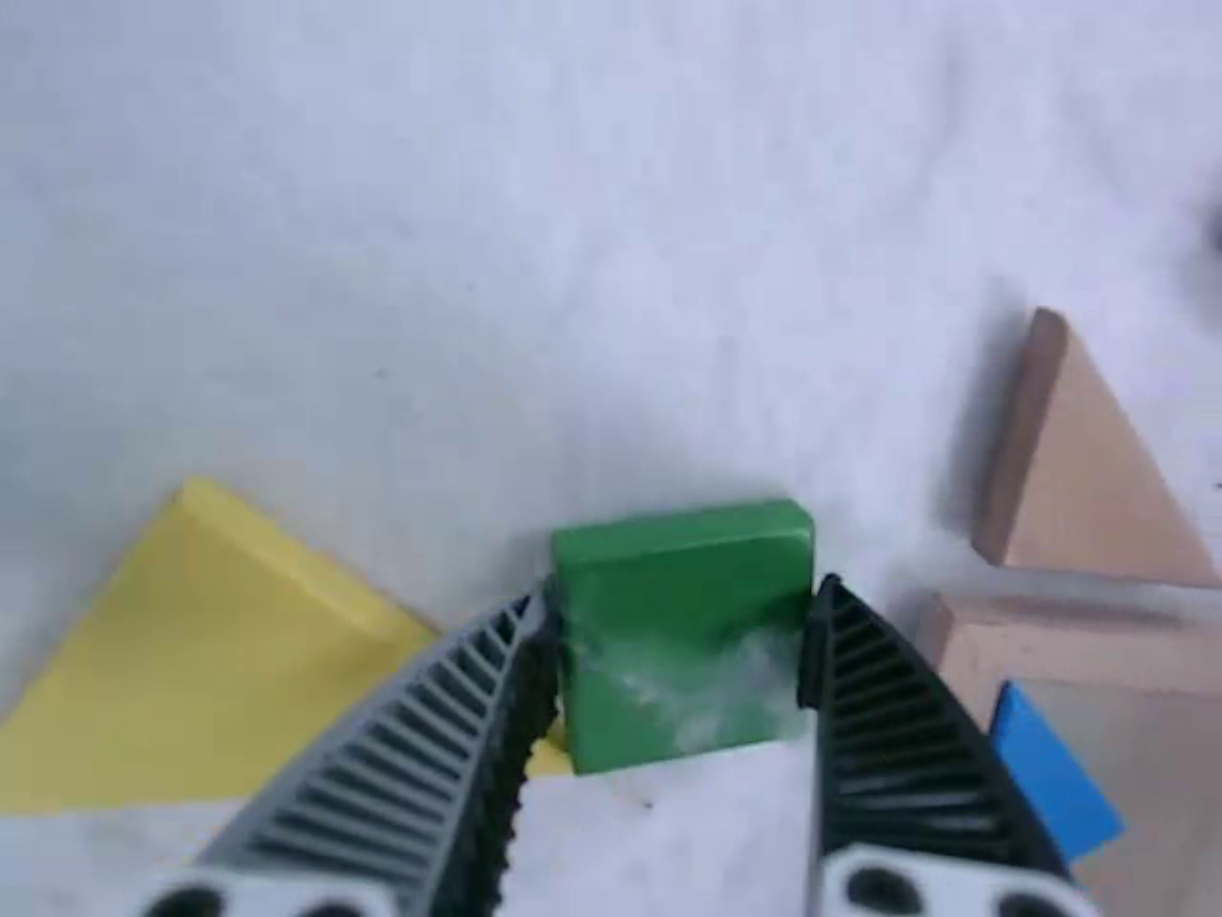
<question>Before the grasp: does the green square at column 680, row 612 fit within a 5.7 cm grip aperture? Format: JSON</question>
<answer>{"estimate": true}</answer>
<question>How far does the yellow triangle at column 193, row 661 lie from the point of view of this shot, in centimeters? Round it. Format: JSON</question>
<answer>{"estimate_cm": 12}</answer>
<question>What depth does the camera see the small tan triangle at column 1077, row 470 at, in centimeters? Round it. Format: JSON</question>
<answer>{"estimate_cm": 11}</answer>
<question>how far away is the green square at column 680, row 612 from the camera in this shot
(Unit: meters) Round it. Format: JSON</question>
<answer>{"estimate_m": 0.11}</answer>
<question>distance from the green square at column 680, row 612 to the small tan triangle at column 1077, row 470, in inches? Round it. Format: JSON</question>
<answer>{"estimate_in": 2}</answer>
